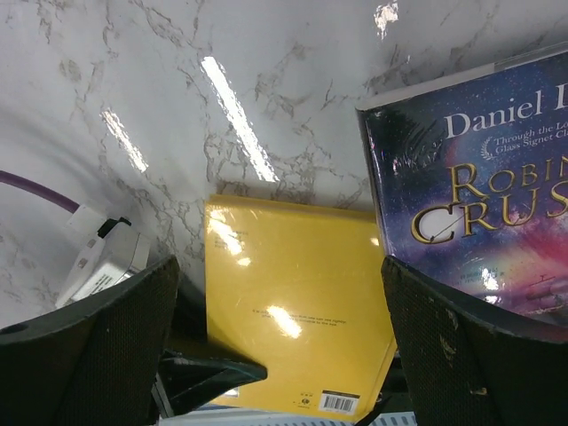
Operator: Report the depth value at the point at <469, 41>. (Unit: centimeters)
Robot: 16 cm
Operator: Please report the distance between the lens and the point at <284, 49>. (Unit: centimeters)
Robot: 18 cm
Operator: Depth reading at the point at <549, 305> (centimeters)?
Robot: 21 cm
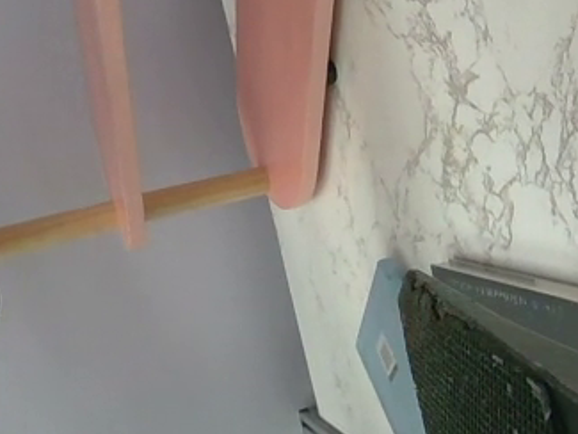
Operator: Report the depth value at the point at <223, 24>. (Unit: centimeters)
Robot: 91 cm
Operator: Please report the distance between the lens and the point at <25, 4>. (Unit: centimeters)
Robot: 83 cm
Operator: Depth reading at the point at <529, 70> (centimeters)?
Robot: 38 cm
